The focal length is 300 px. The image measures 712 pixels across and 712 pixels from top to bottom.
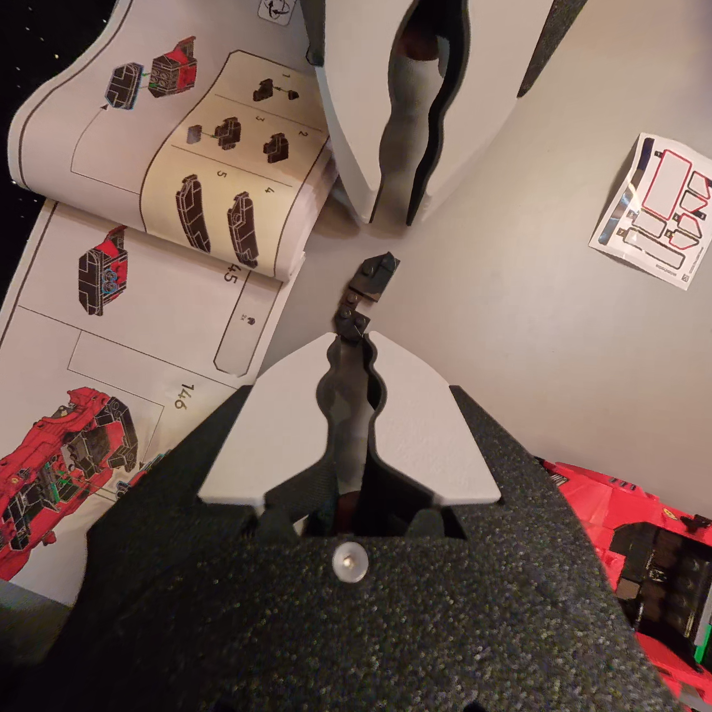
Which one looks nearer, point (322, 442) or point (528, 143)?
point (322, 442)

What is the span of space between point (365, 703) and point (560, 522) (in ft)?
0.154

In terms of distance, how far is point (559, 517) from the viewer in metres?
0.061

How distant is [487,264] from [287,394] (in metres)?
0.118

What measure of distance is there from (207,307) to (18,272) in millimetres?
92

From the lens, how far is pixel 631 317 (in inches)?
5.81

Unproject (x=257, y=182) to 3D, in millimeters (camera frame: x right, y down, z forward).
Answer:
(-42, -74, 127)

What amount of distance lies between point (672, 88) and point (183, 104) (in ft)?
0.791

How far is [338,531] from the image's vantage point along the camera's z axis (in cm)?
14.1

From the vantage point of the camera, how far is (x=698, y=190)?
0.149m

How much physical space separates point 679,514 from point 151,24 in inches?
12.83

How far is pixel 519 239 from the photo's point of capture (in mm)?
149

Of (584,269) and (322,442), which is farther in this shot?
(584,269)

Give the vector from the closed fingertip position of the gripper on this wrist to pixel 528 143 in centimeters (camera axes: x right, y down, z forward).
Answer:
(8.9, -9.9, 0.7)

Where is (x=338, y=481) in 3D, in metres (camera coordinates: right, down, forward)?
(-0.008, 0.061, 0.144)

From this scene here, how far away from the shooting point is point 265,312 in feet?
0.477

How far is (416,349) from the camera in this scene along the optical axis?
14.7cm

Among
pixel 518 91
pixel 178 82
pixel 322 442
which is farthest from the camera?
pixel 178 82

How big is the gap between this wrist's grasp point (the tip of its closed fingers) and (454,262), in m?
0.063

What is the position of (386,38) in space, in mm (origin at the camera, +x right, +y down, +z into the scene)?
(9, -96, 90)

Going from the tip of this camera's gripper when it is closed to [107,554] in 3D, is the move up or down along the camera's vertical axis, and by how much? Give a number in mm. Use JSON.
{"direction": "down", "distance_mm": 44}

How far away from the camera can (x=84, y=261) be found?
144mm

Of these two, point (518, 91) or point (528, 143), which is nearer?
point (518, 91)

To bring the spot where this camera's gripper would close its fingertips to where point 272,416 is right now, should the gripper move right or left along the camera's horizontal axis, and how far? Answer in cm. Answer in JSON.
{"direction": "left", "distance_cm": 2.2}

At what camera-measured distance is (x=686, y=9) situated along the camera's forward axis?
0.153m

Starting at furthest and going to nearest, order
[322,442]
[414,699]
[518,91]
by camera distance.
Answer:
[518,91] > [322,442] > [414,699]

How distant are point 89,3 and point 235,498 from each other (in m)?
0.247
